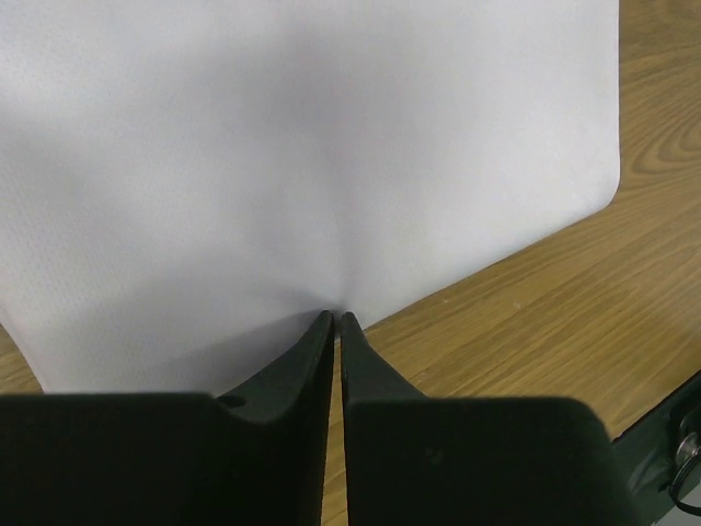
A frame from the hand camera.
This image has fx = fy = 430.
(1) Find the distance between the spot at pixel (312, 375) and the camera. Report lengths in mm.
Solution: 91mm
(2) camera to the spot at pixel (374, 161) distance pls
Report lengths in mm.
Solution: 143mm
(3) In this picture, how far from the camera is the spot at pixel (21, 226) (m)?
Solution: 0.106m
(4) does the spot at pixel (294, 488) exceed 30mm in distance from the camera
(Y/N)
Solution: Y
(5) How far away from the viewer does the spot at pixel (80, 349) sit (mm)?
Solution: 119mm
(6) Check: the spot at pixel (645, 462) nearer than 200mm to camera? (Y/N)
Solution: N
